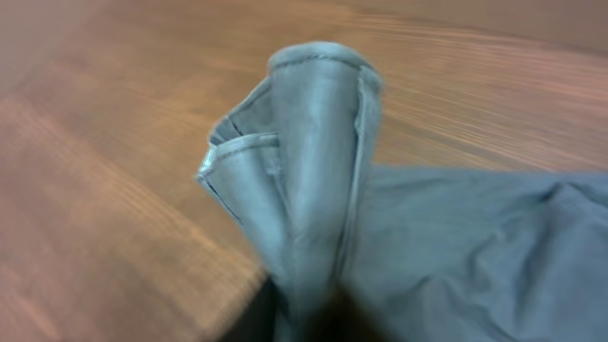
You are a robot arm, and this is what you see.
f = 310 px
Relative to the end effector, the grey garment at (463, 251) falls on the right.
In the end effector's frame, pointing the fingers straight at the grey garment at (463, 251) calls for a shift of 14 cm right and 10 cm down.
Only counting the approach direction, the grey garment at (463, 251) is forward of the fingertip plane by 14 cm.
